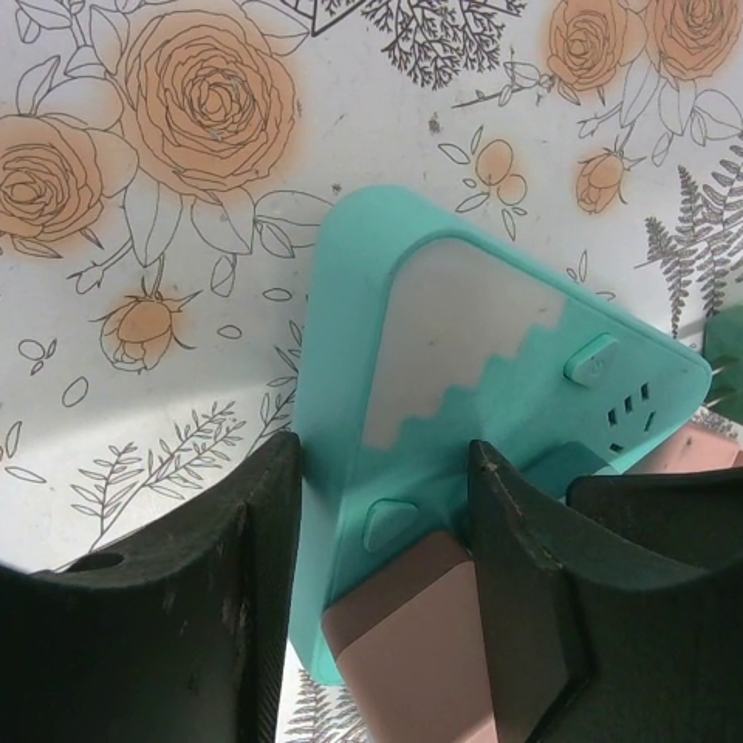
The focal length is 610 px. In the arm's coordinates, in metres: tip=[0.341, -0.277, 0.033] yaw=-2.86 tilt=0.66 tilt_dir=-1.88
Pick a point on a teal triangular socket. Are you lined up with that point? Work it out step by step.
Teal triangular socket: pixel (475, 356)
Where the gripper would land if lowered vertically: (381, 449)
Gap right in the picture: about 0.017 m
Gap up in the picture: about 0.025 m
Picture right, in the arm's axes = (cos(yaw), sin(yaw)) = (cos(-2.86), sin(-2.86)) = (-0.961, -0.278)
Picture up, in the arm's axes = (-sin(yaw), cos(yaw)) = (0.278, -0.961)
Move = gap right * picture right + gap up * picture up = 0.017 * (-0.961, -0.278) + 0.025 * (0.278, -0.961) = (-0.009, -0.029) m
Target = tip + move = (0.341, -0.277) + (-0.009, -0.029) = (0.332, -0.306) m
Distance to move = sqrt((-0.009)^2 + (-0.029)^2) = 0.030 m
Lined up (within 0.02 m)? 0.030 >= 0.02, so no
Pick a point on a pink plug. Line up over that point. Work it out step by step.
Pink plug: pixel (404, 650)
Where the gripper would land if lowered vertically: (381, 449)
Gap right in the picture: about -0.005 m, ignoring height (the point only appears right of the landing spot because of the viewpoint)
Gap up in the picture: about -0.037 m
Picture right, in the arm's axes = (cos(yaw), sin(yaw)) = (cos(-2.86), sin(-2.86)) = (-0.961, -0.278)
Picture up, in the arm's axes = (-sin(yaw), cos(yaw)) = (0.278, -0.961)
Move = gap right * picture right + gap up * picture up = -0.005 * (-0.961, -0.278) + (-0.037) * (0.278, -0.961) = (-0.005, 0.037) m
Target = tip + move = (0.341, -0.277) + (-0.005, 0.037) = (0.336, -0.240) m
Distance to move = sqrt((-0.005)^2 + 0.037^2) = 0.037 m
Lined up to begin with (within 0.02 m)? 0.037 >= 0.02, so no
